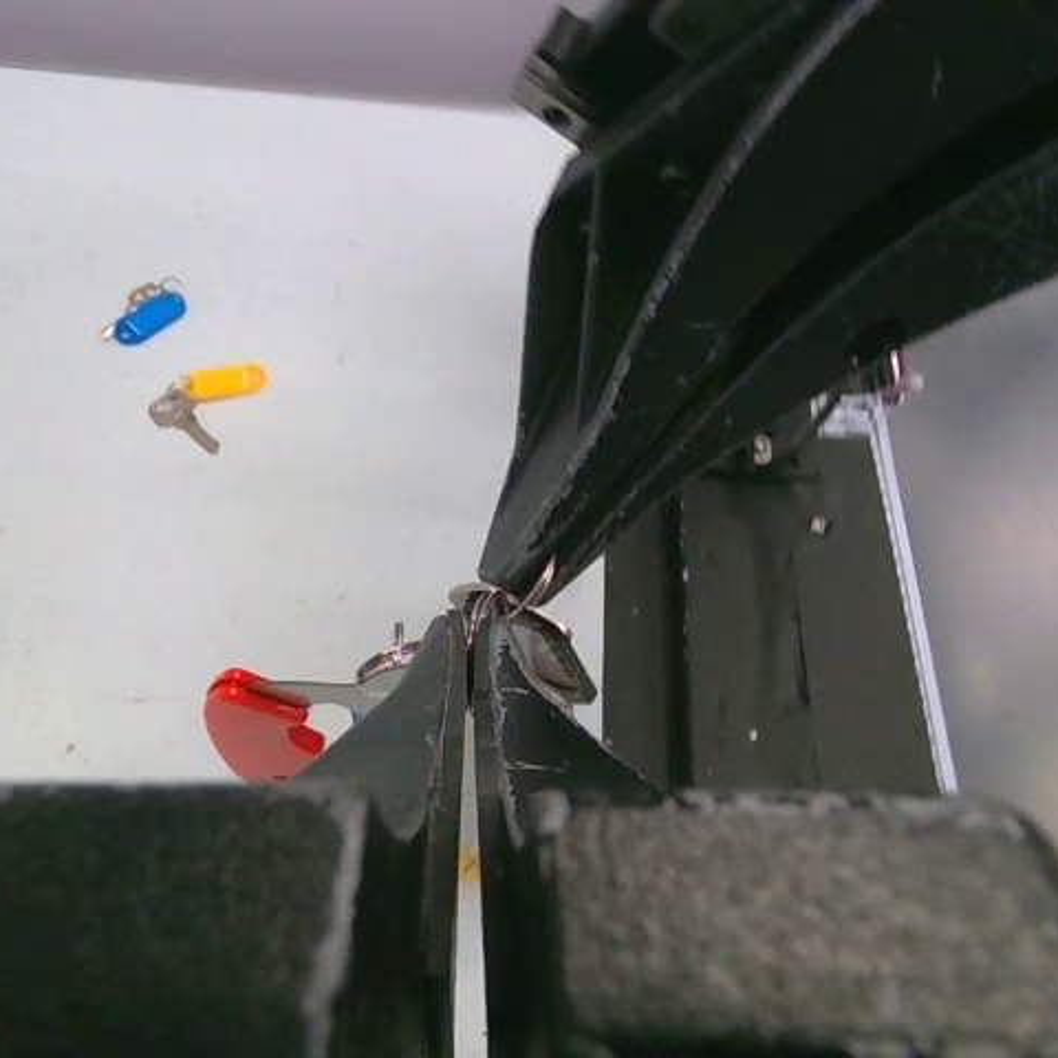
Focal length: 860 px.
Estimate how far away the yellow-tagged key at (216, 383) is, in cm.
51.0
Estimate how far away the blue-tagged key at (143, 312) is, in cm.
54.3
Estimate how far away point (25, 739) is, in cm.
40.4
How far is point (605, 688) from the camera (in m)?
0.432
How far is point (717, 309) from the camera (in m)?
0.131
